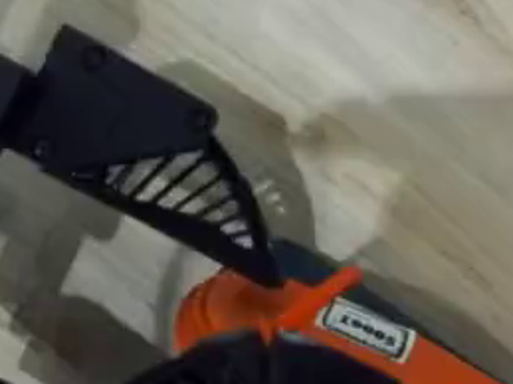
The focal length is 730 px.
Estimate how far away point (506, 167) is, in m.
0.300
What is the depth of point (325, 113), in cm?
30.7
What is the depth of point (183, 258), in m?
0.325
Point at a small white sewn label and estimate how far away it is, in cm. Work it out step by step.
Location: (345, 317)
Opposite edges: (323, 308), (411, 348)
Apparent size = sqrt((411 - 323)^2 + (348 - 308)^2) = 97 px
Physical size ≈ 3.6 cm
Distance = focal length * physical size / apparent size = 730 * 3.6 / 97 = 27.1 cm
